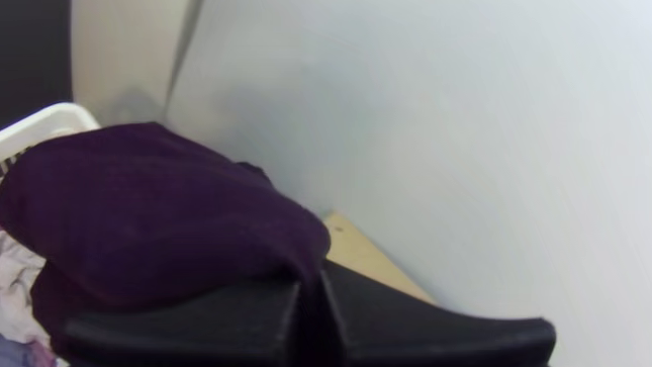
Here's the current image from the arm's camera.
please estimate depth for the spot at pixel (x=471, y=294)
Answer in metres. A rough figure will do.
0.52 m

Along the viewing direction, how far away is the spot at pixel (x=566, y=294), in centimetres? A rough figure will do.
43 cm

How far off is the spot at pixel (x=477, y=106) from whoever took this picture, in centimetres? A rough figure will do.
38 cm

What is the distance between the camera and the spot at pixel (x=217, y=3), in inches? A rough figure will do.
19 in

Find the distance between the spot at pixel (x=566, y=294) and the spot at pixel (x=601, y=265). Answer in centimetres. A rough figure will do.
8 cm

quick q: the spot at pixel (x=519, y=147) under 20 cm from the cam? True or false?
false

